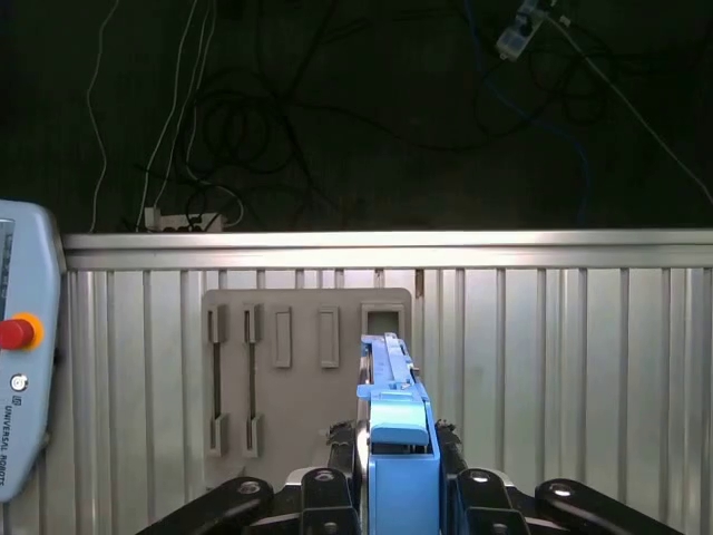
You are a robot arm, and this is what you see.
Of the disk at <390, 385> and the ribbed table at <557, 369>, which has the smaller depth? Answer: the disk
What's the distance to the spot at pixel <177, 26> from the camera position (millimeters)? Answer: 1300 millimeters
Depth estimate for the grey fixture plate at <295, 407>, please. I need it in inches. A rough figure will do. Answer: 17 inches
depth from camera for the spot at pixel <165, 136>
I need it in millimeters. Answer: 1307 millimeters
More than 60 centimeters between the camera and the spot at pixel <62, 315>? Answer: no
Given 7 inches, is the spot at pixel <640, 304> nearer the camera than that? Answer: no
